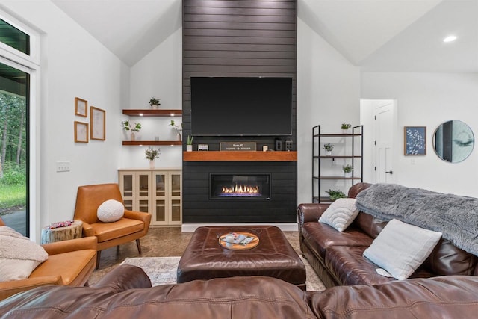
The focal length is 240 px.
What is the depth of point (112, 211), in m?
2.949
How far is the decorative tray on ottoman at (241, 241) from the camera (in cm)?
210.1
